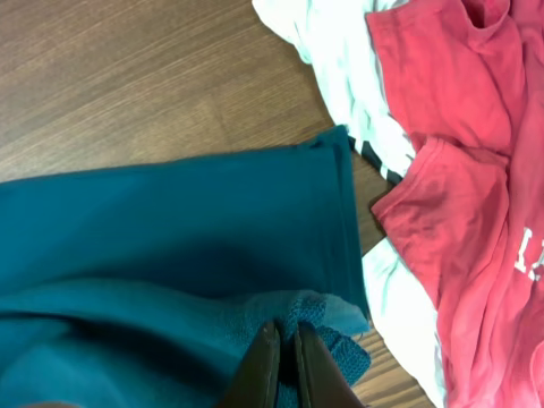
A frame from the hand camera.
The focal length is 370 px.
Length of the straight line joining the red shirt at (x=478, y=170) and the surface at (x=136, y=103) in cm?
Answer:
Somewhere around 32.8 cm.
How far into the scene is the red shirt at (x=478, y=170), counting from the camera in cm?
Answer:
It's roughly 29.6 cm from the lens.
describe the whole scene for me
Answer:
a teal-blue piece of fabric lies on a brown wood-grain surface, with a dark gripper reaching in over it from the bottom. on the right there's a rumpled red garment with some white lettering, lying on top of some white or pale fabric.
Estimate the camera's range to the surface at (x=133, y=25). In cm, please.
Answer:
Its depth is about 37.6 cm.
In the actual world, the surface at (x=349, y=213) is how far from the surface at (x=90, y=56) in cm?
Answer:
Roughly 30.7 cm in a straight line.
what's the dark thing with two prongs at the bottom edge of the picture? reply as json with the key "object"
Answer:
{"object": "gripper"}
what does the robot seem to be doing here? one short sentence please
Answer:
it seems to be handling or folding clothes on a wooden surface.
